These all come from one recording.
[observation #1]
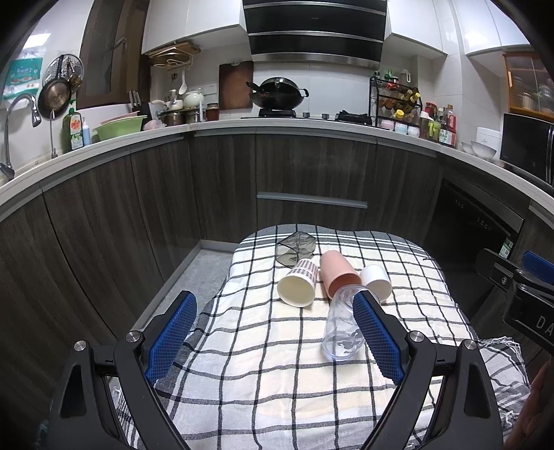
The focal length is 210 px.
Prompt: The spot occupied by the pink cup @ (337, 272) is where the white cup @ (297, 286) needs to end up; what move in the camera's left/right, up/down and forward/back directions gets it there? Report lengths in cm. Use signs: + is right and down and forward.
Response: +8.0, -2.4, +0.6

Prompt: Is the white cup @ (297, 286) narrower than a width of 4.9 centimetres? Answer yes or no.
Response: no

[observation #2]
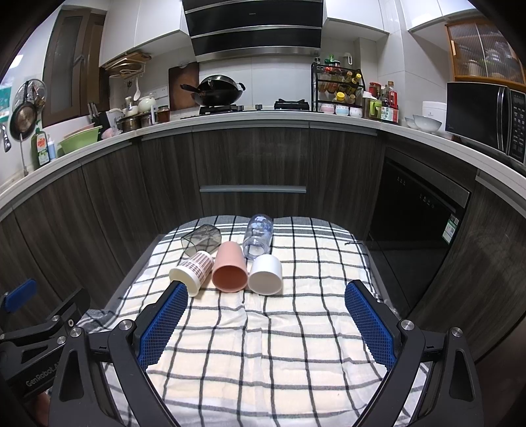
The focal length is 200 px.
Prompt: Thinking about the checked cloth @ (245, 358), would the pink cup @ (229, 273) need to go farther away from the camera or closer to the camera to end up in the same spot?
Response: closer

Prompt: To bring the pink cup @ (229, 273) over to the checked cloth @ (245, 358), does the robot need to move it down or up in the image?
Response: down

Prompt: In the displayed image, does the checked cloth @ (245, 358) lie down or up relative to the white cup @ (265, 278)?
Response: down

